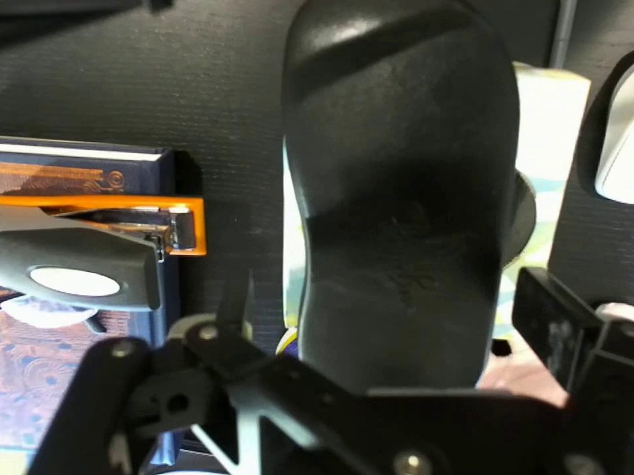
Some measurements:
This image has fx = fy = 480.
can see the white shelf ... 0
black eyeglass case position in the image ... (398,197)
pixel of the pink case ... Pink case not found
